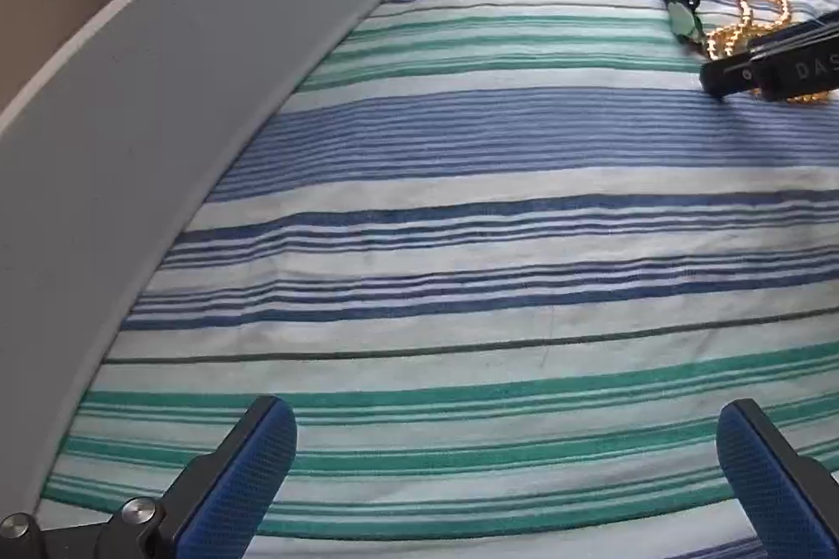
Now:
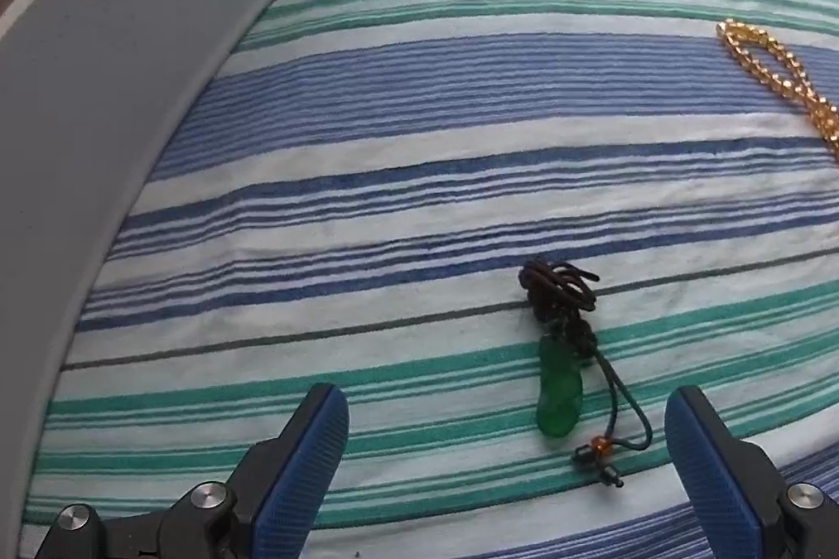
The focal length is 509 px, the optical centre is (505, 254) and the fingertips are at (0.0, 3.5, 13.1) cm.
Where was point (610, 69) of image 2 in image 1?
[653, 122]
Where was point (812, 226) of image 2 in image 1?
out of view
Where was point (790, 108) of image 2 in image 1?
[832, 161]
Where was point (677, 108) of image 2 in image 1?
[717, 161]
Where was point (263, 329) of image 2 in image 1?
[297, 345]
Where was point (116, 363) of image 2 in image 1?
[155, 363]
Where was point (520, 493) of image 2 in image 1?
[527, 526]
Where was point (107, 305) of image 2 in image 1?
[154, 309]
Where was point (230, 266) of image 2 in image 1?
[273, 284]
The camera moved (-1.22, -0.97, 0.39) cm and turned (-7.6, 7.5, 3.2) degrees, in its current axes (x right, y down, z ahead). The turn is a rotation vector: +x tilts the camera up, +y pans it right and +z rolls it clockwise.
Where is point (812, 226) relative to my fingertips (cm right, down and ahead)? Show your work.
In image 1: out of view, so can't triangulate
Estimated depth ≈ 19.2 cm
Right of the camera ≈ 13.4 cm
Down from the camera ≈ -1.2 cm
Offset = (right, down, depth) - fingertips = (13.4, -1.2, 19.2) - (0.0, 3.5, 13.1) = (13.4, -4.7, 6.1) cm
Between the fingers? no
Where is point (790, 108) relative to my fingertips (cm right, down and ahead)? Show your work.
In image 1: (832, 161)
Lens distortion: too large to triangulate
Estimated depth ≈ 21.9 cm
Right of the camera ≈ 14.3 cm
Down from the camera ≈ -7.3 cm
Offset = (right, down, depth) - fingertips = (14.3, -7.3, 21.9) - (0.0, 3.5, 13.1) = (14.3, -10.8, 8.8) cm
Between the fingers? no
